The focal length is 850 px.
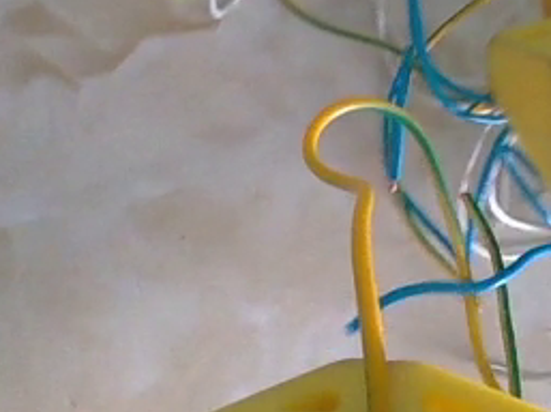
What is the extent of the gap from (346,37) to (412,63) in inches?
0.74

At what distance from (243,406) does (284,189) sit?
0.383 ft

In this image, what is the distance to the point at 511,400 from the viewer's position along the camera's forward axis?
0.272 ft

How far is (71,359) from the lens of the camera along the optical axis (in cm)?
18.3

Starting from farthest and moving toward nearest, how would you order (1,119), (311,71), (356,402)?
(311,71) > (1,119) > (356,402)

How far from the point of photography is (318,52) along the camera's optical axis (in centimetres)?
20.4

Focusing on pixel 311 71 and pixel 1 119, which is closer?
pixel 1 119

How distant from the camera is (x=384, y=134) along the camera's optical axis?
8.14 inches

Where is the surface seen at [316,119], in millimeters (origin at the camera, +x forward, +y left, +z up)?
(202, -10, 21)

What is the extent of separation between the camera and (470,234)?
0.21m

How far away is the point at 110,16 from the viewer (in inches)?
7.48

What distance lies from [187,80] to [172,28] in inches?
0.49

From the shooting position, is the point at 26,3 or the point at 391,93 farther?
the point at 391,93

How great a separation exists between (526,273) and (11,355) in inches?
4.81

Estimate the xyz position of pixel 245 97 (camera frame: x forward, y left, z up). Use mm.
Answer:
(198, 7, 25)

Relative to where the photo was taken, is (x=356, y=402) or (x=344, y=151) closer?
(x=356, y=402)

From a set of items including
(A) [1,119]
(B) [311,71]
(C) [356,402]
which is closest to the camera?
(C) [356,402]

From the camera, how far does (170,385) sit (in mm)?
188

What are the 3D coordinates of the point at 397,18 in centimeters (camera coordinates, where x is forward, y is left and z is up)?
(21.0, -3.1, 4.8)

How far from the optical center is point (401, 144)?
0.682 ft

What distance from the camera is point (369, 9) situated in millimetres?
208

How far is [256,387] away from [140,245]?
0.04m

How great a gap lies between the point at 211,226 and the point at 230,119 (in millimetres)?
25
